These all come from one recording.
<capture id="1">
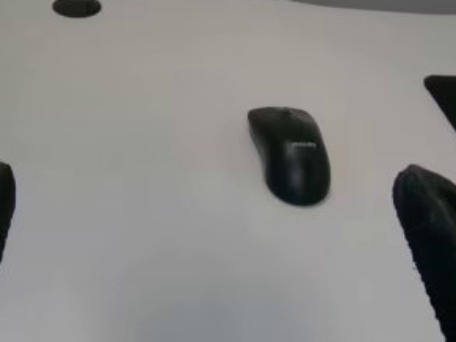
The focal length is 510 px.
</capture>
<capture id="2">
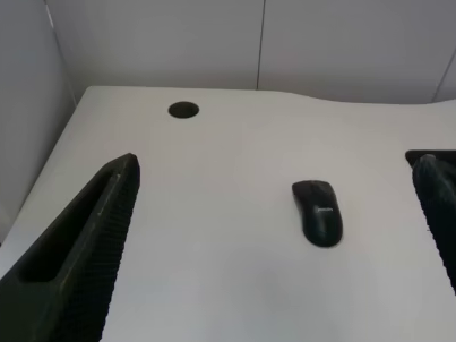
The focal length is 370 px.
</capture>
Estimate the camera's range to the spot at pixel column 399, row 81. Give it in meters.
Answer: 0.777
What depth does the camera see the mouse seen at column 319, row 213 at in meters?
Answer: 0.480
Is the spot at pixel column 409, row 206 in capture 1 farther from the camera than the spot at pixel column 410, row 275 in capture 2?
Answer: no
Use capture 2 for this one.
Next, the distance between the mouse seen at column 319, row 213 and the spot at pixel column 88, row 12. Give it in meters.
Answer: 0.563
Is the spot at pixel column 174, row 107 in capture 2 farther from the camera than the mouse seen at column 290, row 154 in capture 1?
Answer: yes
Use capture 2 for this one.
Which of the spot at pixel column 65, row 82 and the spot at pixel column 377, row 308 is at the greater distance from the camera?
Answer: spot at pixel column 65, row 82
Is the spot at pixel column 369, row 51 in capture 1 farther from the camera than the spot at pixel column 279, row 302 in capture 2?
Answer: yes
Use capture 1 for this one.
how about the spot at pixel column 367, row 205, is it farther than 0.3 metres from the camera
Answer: yes
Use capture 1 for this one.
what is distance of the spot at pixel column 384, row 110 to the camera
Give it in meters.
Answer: 0.551
